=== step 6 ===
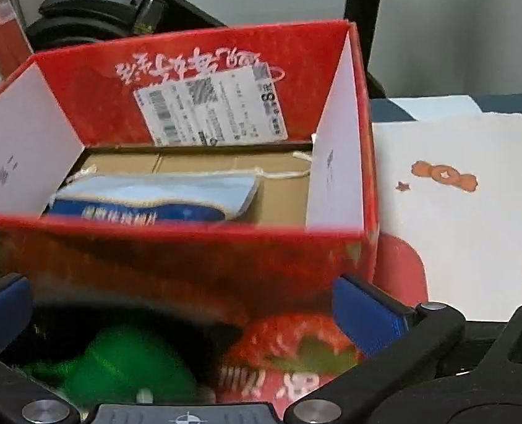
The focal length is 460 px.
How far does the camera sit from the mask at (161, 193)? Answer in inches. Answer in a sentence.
The distance between the lens and the mask at (161, 193) is 13.2 inches.
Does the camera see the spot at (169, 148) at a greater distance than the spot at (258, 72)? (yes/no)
yes
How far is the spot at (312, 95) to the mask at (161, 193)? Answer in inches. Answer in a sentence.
A straight line from the spot at (312, 95) to the mask at (161, 193) would be 6.0 inches long.
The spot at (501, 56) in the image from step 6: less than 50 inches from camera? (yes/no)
yes
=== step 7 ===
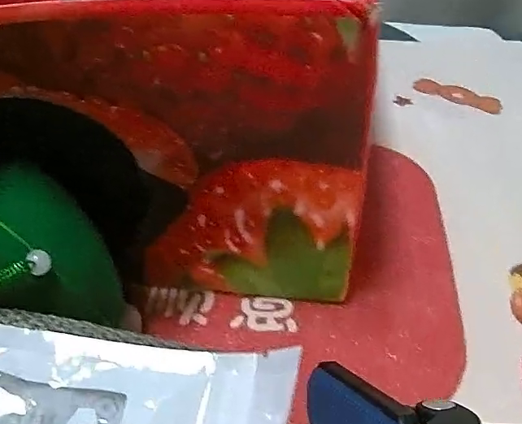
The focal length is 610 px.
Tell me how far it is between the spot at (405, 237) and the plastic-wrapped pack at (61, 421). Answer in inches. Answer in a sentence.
The straight-line distance between the spot at (405, 237) and the plastic-wrapped pack at (61, 421) is 7.2 inches.
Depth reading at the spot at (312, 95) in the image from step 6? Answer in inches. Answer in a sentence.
The camera sees the spot at (312, 95) in the image from step 6 at a depth of 15.0 inches.
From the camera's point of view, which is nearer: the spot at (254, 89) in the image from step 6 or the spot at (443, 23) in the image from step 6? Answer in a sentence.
Checking the spot at (254, 89) in the image from step 6 against the spot at (443, 23) in the image from step 6, the one with less depth is the spot at (254, 89) in the image from step 6.
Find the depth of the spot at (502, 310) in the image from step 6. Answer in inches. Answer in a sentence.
The spot at (502, 310) in the image from step 6 lies at roughly 11.0 inches from the camera.
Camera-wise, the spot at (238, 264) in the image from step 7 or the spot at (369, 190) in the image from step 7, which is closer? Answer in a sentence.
In the depth comparison of the spot at (238, 264) in the image from step 7 and the spot at (369, 190) in the image from step 7, the closer one is the spot at (238, 264) in the image from step 7.
